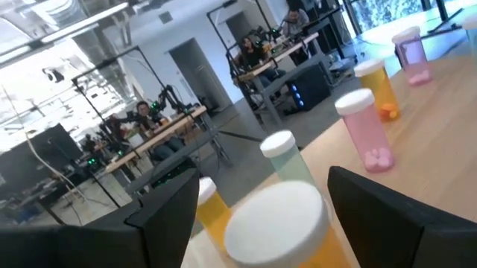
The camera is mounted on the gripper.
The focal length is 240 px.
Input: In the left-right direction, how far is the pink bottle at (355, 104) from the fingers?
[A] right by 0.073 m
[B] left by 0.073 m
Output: A
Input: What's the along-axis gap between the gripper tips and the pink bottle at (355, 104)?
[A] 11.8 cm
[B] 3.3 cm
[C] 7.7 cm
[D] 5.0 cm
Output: C
